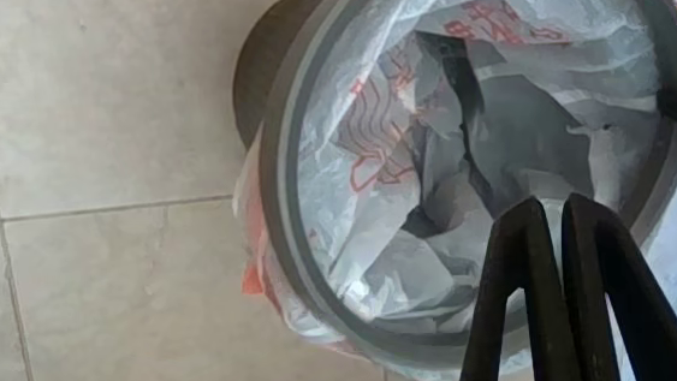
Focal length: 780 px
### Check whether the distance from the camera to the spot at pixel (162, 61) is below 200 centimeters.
Yes.

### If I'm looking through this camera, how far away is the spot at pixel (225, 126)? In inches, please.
26.3 inches.

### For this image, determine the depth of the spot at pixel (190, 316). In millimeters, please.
702 millimeters.

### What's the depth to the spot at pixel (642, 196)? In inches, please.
17.6 inches.

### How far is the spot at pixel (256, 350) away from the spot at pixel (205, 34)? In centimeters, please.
28.0 centimeters.

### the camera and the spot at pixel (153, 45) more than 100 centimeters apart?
No.

